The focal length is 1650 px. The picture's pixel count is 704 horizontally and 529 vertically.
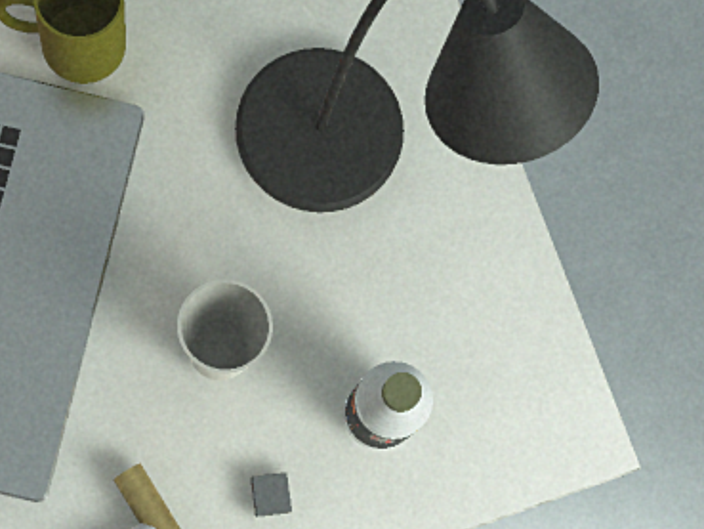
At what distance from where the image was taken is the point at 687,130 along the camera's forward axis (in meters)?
2.39

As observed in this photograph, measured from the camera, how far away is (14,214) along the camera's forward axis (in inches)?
55.61

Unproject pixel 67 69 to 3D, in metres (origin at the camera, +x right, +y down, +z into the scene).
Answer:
(-0.247, -0.169, 1.429)

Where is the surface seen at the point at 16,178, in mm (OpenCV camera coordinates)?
(-291, -75, 1420)

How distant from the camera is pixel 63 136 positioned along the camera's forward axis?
1433 millimetres

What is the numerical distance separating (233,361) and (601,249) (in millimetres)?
1029

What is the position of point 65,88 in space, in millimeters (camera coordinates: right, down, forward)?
(-251, -154, 1444)

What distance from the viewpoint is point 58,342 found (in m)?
1.39

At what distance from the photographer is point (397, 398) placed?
128.7 cm

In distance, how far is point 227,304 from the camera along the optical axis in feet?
4.51

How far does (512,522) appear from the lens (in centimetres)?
223.2

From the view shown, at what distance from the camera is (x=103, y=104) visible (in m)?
1.44

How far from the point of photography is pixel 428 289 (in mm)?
1454
